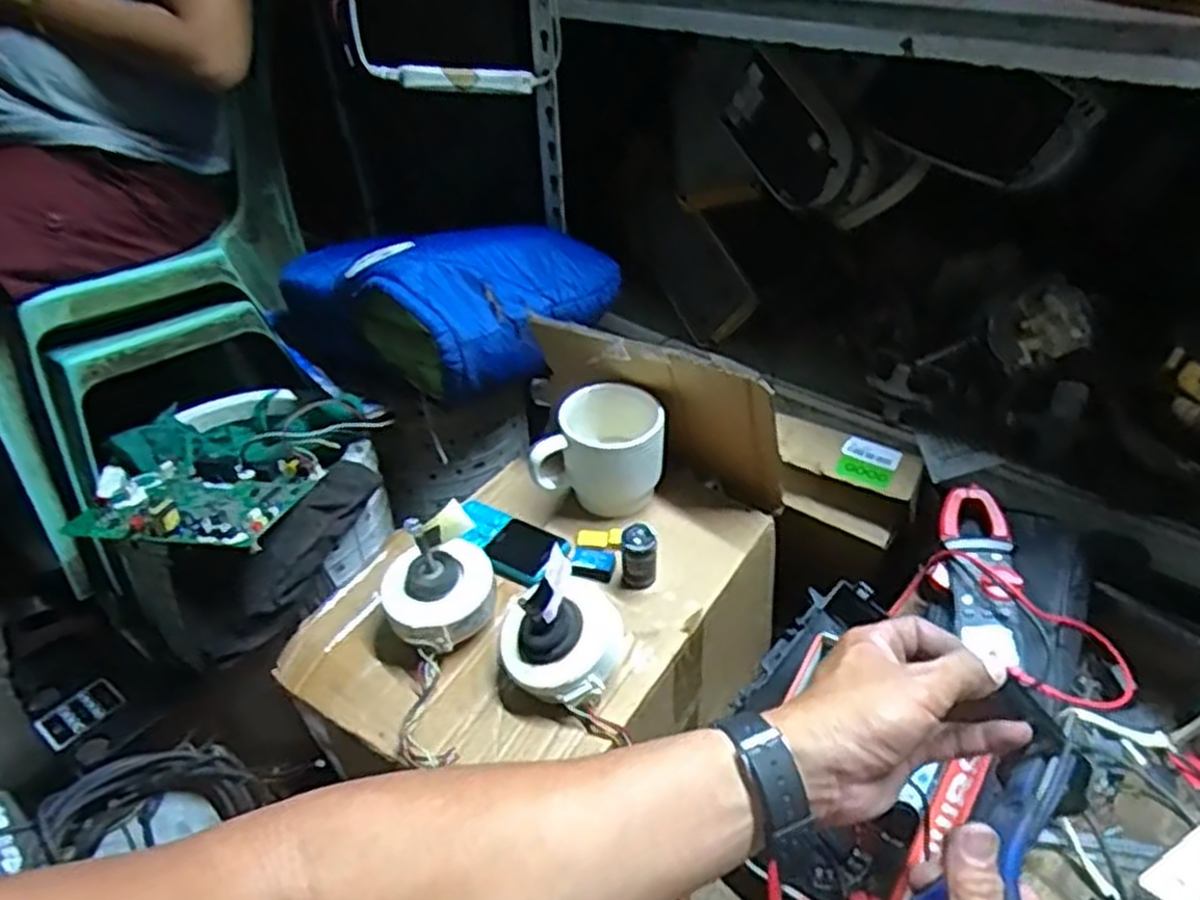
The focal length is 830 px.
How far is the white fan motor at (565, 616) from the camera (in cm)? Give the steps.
Endpoints: (601, 586), (525, 693)
Actual size ≈ 9.7 cm
Size in pixels = sqrt((601 - 525)^2 + (693 - 586)^2) = 131 px
Distance = focal length * actual size / size in pixels = 830 * 9.7 / 131 = 61.5 cm
